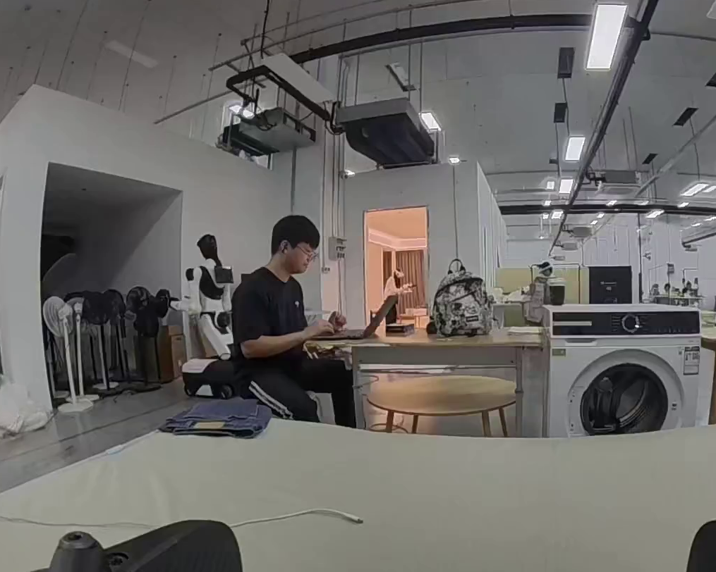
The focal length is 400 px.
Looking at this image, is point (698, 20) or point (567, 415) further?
point (698, 20)

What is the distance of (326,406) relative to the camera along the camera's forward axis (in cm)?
214.1

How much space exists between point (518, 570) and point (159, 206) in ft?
18.87

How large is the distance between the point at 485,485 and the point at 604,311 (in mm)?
917

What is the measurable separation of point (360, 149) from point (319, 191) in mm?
995

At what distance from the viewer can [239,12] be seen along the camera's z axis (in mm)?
5135

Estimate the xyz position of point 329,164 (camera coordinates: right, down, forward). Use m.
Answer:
(-0.542, -2.038, 6.662)

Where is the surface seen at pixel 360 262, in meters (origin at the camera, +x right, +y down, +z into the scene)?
(0.041, -0.407, 6.955)

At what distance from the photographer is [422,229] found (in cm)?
692.7

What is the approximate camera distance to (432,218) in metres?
6.50

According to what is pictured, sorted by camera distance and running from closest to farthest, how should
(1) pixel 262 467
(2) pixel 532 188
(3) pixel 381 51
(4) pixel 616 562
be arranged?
(4) pixel 616 562, (1) pixel 262 467, (3) pixel 381 51, (2) pixel 532 188

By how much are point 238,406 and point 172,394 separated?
3.45 m

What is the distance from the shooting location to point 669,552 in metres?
0.33

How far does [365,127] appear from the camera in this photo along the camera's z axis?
17.946 feet

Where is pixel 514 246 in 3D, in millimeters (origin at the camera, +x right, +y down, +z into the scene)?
(3222, -865, 7916)

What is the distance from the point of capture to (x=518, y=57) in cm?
608.0

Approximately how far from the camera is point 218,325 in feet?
12.73

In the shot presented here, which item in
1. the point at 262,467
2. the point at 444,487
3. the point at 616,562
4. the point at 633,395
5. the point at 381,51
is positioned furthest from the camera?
the point at 381,51

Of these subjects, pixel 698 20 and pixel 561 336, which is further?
pixel 698 20

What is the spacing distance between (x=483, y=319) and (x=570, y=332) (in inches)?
15.92

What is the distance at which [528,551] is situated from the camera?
1.366 ft

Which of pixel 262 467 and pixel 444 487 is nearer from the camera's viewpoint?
pixel 444 487

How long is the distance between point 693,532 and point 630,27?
465.6 centimetres
